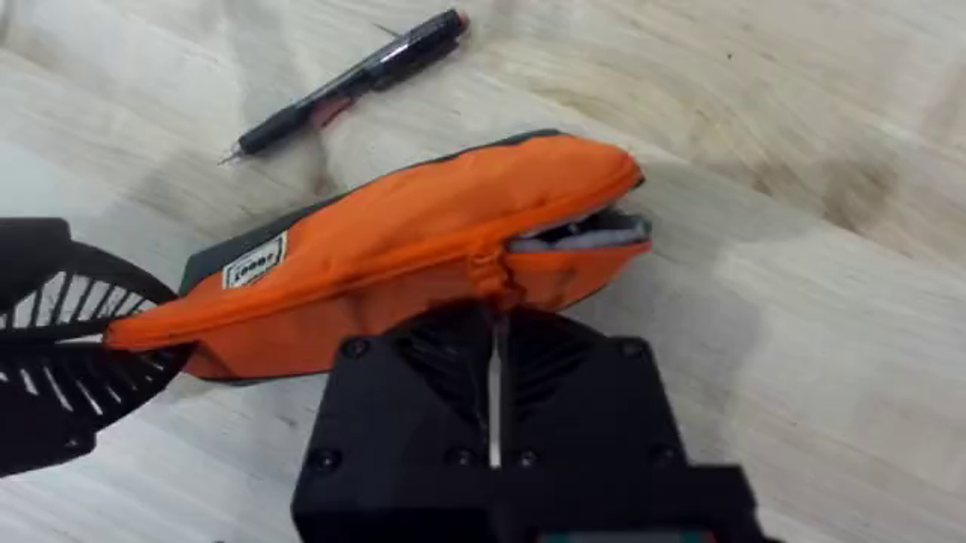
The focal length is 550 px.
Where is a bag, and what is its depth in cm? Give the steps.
Position in the image: (408, 248)
Edge pixels: (105, 338), (611, 204)
Apparent size = √((611 − 105)² + (338 − 204)²) = 523 px
True size ≈ 19.4 cm
Depth = focal length × true size / apparent size = 550 × 19.4 / 523 = 20.4 cm
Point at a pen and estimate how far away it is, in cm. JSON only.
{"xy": [347, 83], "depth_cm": 27.2}
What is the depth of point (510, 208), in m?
0.201
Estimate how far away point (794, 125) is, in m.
0.257
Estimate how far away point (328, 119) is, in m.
0.282
